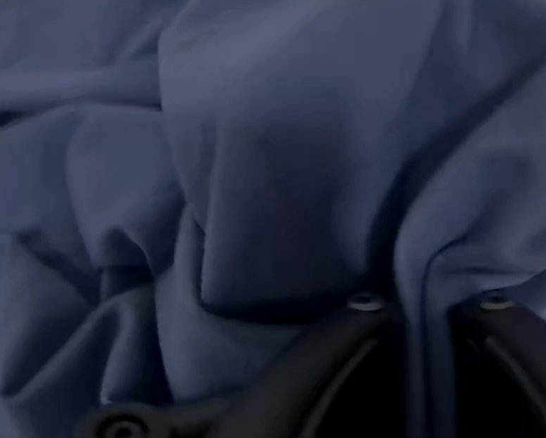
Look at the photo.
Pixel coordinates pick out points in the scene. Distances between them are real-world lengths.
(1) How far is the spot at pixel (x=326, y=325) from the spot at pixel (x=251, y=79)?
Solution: Approximately 0.058 m.
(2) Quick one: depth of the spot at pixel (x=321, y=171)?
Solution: Close to 0.094 m.
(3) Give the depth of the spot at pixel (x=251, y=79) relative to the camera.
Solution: Depth: 0.090 m.
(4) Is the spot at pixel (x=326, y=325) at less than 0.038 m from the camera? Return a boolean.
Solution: false
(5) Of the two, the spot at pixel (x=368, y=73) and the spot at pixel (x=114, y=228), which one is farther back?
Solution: That would be the spot at pixel (x=114, y=228).
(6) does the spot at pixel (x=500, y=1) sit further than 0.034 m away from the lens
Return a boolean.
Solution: true
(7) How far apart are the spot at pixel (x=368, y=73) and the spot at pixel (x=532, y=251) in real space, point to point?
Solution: Somewhere around 0.062 m.
